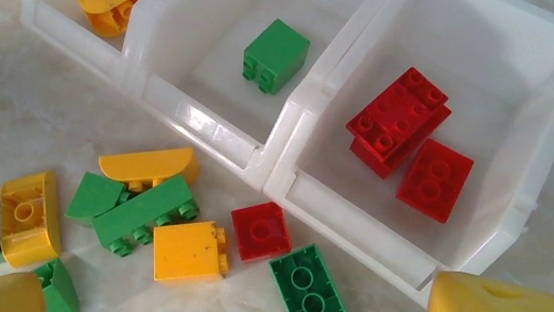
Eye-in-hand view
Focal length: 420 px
Zoomed in at the bottom of this image and scrolling up, which of the long green brick at (x=318, y=307) or the red square brick at (x=261, y=230) comes into view first? -> the long green brick
Would moving the gripper right in the camera's view bring it closer to the long green brick at (x=318, y=307)? -> yes
